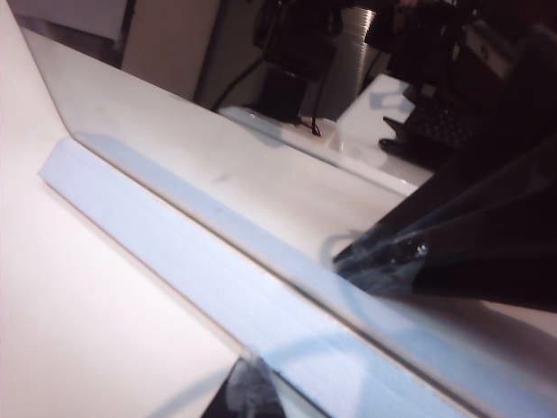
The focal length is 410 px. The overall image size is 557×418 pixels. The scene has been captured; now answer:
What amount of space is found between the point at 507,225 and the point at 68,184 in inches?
5.33

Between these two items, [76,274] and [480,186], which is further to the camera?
[76,274]

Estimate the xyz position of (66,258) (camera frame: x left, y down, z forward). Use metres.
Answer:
(0.068, 0.016, 0.134)

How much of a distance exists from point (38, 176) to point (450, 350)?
148 millimetres

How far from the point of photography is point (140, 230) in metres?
0.128

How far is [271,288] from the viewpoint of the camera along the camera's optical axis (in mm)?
107

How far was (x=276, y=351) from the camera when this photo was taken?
9.9 centimetres

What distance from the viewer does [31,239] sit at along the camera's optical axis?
140 mm

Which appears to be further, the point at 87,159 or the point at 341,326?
the point at 87,159

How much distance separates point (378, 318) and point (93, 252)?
0.091 meters

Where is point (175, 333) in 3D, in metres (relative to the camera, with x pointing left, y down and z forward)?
(0.028, 0.034, 0.113)

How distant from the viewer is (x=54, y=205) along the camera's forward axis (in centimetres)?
14.5

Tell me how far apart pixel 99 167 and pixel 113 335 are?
59 mm

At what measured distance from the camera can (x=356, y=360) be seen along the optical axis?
9.3 centimetres

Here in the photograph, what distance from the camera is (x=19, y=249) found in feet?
0.457

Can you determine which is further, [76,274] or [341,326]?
[76,274]

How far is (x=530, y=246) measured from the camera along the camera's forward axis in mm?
81

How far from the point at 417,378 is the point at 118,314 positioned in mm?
84

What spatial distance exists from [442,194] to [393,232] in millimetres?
15

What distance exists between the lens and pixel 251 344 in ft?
0.336

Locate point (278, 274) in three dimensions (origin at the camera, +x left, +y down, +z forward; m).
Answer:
(0.000, 0.018, 0.112)
